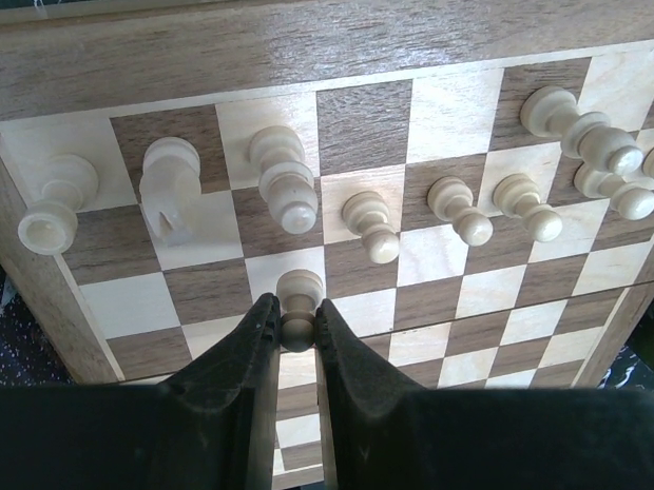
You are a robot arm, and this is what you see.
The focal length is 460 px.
For point <456, 369> and point <113, 124>, whose distance to the camera is larger? Tell me briefly.
Answer: Point <456, 369> is the more distant one.
I need the actual distance from point <542, 124> to point <359, 335>, not the on-screen one. [centimeters] Tell me briefly.
Answer: Straight line: 11.5 centimeters.
What's the range from the camera to point <359, 335> (centimeters)? Tell me briefly.
Answer: The depth is 21.2 centimeters.
Depth estimate for point <245, 157>, please. [centimeters] Tell me briefly.
Answer: Roughly 14.6 centimeters.
How much distance lies between point <502, 112> and point <113, 124>, point to point (centimeters)? Tell me briefly.
Answer: Approximately 12.5 centimeters.
Work out how far point <502, 112> is from the camera's viewpoint. [centimeters] Tell me briefly.
Answer: The depth is 15.7 centimeters.
